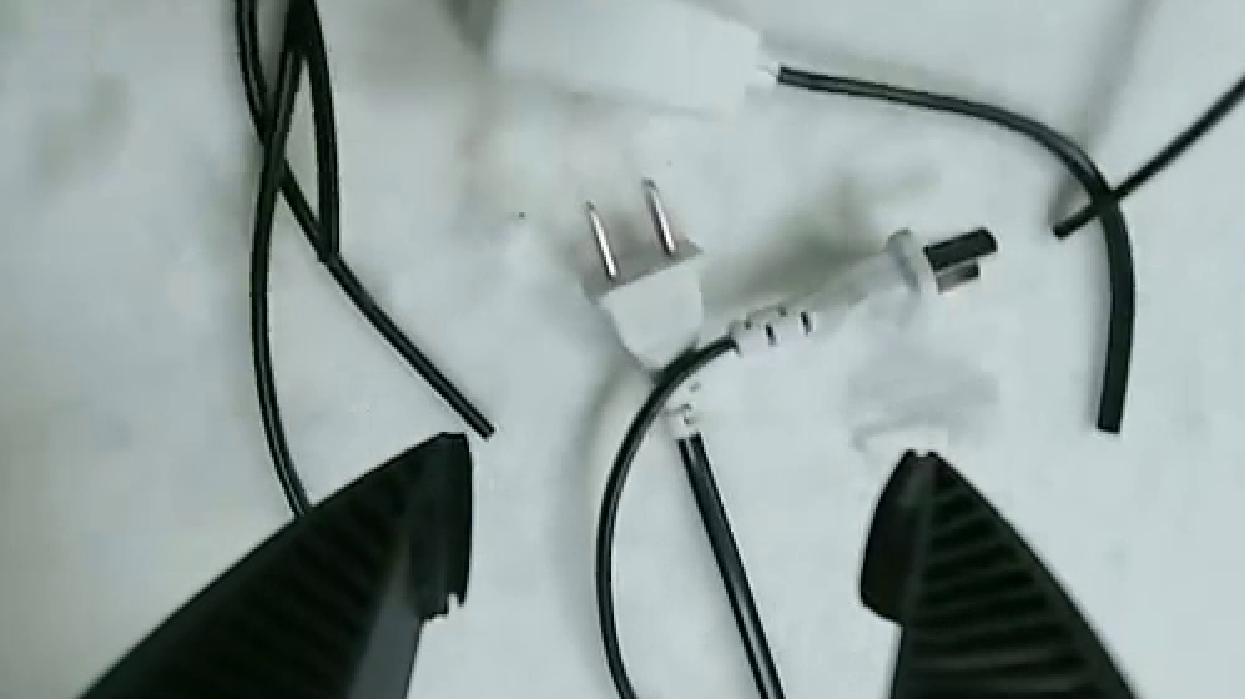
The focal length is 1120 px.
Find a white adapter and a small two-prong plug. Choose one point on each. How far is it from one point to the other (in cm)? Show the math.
White adapter: at (565, 26), depth ≈ 18.8 cm
Small two-prong plug: at (647, 293), depth ≈ 21.7 cm
Difference across the image ≈ 4.6 cm
Depth difference = 21.7 - 18.8 = 2.9 cm
Distance = √(difference across the image² + depth difference²) = √(4.6² + 2.9²) = 5.4 cm
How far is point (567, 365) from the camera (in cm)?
23.3
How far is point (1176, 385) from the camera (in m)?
0.245
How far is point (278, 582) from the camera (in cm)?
10.6
